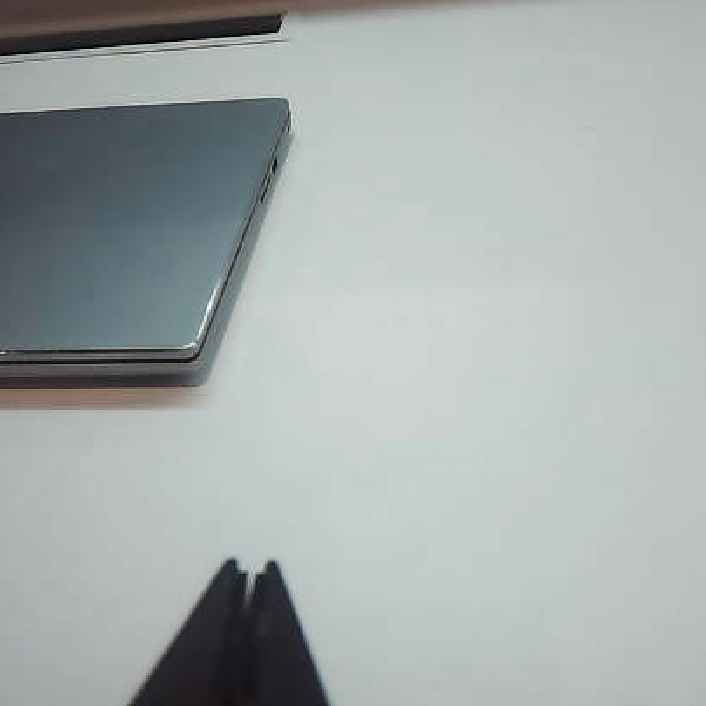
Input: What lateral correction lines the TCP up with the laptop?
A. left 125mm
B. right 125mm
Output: A.
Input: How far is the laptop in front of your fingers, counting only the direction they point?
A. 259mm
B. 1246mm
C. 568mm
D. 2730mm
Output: A.
